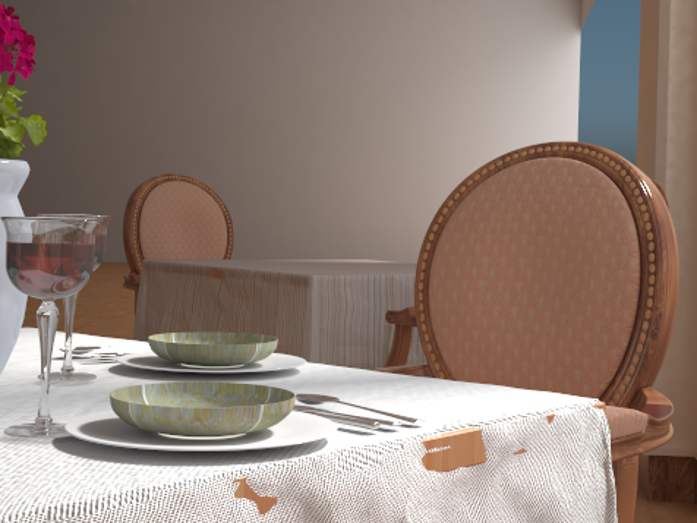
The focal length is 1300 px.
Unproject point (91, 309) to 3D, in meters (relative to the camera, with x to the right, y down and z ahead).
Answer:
(-1.99, 0.37, 10.32)

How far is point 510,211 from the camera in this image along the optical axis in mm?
1732

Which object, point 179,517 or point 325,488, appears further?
point 325,488

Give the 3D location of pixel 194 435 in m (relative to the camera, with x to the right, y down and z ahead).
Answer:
(-0.09, 0.11, 0.81)

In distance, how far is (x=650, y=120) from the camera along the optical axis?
3.96 m

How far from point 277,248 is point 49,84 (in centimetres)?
405

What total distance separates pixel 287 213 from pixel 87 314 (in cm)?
874

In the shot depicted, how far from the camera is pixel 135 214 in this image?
4112 millimetres

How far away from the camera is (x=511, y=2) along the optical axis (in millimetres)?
18037

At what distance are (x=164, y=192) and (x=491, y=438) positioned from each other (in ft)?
10.9

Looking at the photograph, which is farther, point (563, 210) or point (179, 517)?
point (563, 210)

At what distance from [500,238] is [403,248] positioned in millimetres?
16602

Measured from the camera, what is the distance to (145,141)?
1870 cm

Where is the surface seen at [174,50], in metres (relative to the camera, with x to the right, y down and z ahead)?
(-2.47, -3.02, 18.61)

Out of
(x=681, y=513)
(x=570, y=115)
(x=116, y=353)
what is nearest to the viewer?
(x=116, y=353)

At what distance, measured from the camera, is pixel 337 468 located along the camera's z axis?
2.65 ft

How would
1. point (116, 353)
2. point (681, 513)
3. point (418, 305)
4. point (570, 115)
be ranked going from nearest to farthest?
1. point (116, 353)
2. point (418, 305)
3. point (681, 513)
4. point (570, 115)

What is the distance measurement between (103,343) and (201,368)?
0.27 meters

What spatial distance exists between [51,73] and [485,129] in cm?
627

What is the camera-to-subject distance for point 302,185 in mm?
18473

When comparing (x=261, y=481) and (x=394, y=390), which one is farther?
(x=394, y=390)

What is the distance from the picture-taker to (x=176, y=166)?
18667 mm

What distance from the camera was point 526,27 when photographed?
1801 cm
